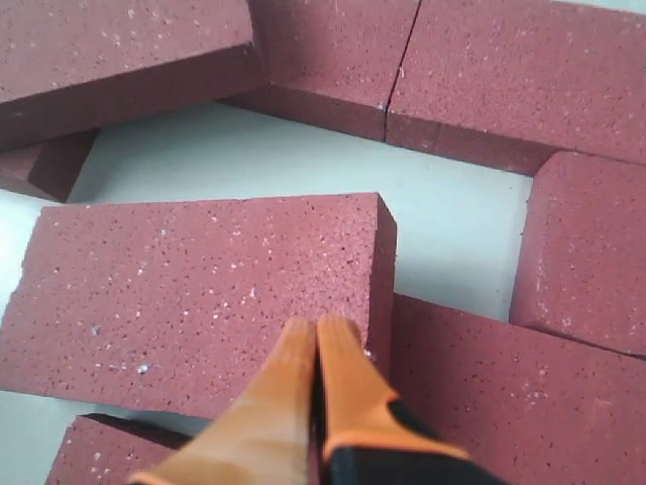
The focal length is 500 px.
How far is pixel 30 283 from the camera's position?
31.4 cm

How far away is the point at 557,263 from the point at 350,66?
0.19 meters

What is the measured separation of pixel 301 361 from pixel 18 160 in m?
0.35

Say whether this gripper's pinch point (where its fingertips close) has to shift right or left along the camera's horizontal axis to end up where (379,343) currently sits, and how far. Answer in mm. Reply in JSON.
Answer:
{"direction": "right", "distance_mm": 30}

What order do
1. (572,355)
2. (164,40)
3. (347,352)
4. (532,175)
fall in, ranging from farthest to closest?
(532,175), (164,40), (572,355), (347,352)

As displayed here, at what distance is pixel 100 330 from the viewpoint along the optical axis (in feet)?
0.94

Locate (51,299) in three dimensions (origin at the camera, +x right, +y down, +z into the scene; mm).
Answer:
(-163, 47, 305)

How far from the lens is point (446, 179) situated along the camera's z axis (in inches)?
14.69

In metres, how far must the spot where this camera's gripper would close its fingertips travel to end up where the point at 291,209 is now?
0.16

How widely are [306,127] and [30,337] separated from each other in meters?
0.24

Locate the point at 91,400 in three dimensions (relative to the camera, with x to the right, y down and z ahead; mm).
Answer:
(-125, 97, 272)

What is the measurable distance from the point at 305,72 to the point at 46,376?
255 millimetres

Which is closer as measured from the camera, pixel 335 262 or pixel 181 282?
pixel 335 262

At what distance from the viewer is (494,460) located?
0.872 ft

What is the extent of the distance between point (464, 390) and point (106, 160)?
1.044 ft

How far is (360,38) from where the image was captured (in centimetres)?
36.6

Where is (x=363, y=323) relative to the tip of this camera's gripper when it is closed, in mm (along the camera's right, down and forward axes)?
(21, 17, 119)

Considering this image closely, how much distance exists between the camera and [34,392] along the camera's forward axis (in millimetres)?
285

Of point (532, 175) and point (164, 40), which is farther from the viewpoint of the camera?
point (532, 175)

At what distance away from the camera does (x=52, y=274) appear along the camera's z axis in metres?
0.31

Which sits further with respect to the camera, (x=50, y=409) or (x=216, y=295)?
(x=50, y=409)

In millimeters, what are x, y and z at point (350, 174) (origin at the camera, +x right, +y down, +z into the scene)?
(22, -36, 382)

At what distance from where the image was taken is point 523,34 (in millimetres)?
353

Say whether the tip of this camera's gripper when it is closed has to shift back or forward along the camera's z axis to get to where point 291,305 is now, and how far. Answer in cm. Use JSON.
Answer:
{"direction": "forward", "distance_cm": 13.5}

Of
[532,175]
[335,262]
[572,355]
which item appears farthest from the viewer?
[532,175]

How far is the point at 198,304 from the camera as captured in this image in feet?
0.89

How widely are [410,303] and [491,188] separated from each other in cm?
12.5
